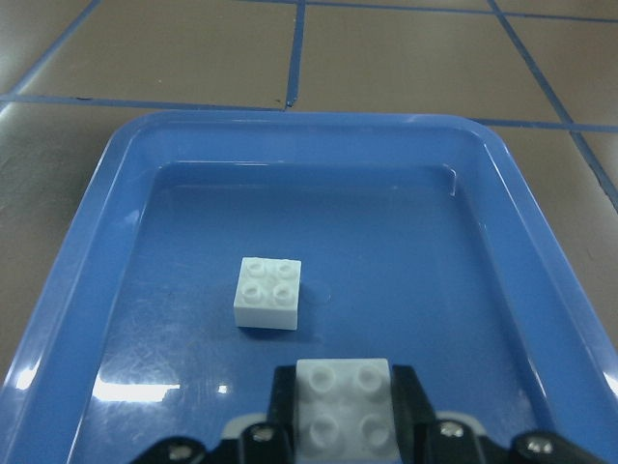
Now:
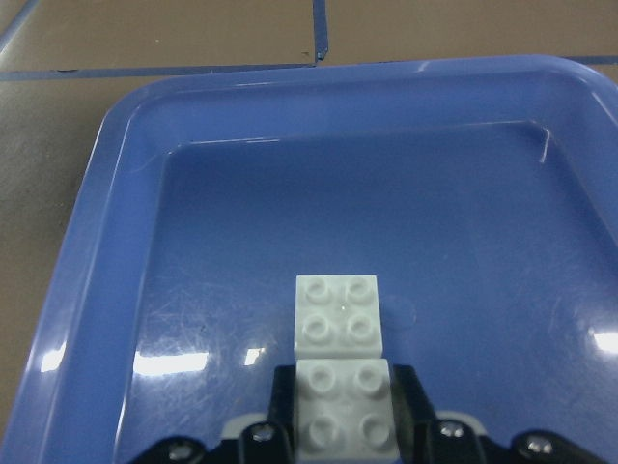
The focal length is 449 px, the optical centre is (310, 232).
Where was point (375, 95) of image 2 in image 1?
[323, 135]
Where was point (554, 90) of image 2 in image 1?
[460, 142]
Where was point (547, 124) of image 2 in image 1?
[454, 167]
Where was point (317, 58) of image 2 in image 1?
[286, 105]
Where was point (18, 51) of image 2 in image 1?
[45, 80]
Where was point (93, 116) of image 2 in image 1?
[101, 135]
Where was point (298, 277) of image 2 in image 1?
[244, 259]
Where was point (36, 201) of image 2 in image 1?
[50, 195]
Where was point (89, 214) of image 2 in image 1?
[93, 203]
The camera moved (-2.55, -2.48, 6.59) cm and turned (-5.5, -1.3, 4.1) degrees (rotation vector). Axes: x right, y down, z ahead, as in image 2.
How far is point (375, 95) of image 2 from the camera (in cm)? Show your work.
In image 1: (323, 135)
Lens distortion: small
With the camera's turn undone = (323, 135) rotated by (5.5, 1.3, -4.1) degrees = (325, 88)
Shift in x = 325 - 375 = -50 px
Pixels from centre = 325 - 310 = 15 px
Depth = (focal length * move right - pixels from centre * move ahead) / shift = (449 * (-2.55) - 15 * 6.59) / (-50) = (-1144.95 - 98.85) / (-50) = -1243.8 / (-50) = 24.9 cm
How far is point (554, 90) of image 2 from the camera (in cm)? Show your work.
In image 1: (460, 142)
Lens distortion: small
With the camera's turn undone = (460, 142) rotated by (5.5, 1.3, -4.1) degrees = (467, 84)
Shift in x = 467 - 554 = -87 px
Pixels from centre = 467 - 310 = 157 px
Depth = (focal length * move right - pixels from centre * move ahead) / shift = (449 * (-2.55) - 157 * 6.59) / (-87) = (-1144.95 - 1034.63) / (-87) = -2179.58 / (-87) = 25.1 cm
